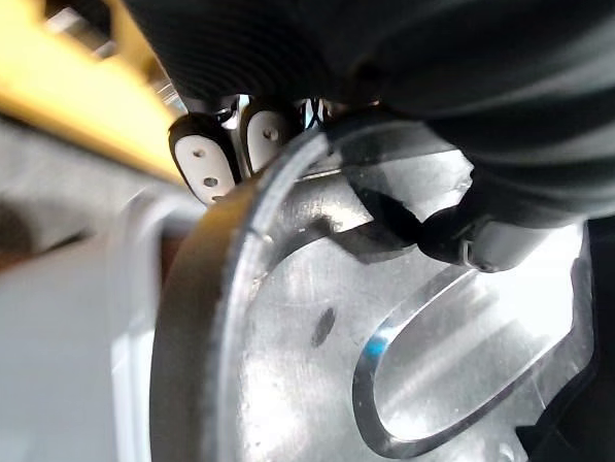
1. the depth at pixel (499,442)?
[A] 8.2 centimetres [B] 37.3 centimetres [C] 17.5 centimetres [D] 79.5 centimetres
[C] 17.5 centimetres
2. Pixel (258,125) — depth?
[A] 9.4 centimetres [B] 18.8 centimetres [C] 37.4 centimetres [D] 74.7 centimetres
[A] 9.4 centimetres
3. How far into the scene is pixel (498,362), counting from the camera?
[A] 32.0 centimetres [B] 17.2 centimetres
[B] 17.2 centimetres
